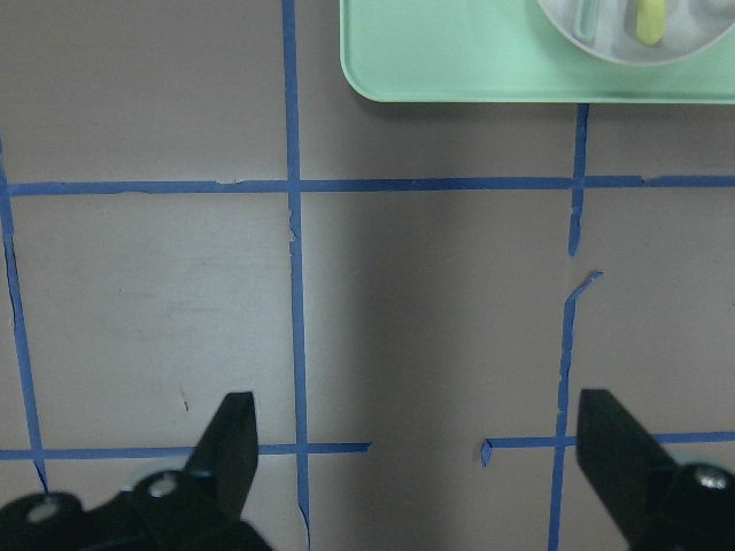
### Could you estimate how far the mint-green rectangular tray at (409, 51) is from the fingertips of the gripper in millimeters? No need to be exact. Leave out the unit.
340

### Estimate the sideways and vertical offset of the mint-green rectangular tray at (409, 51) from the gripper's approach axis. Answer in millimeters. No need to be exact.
right 7, up 155

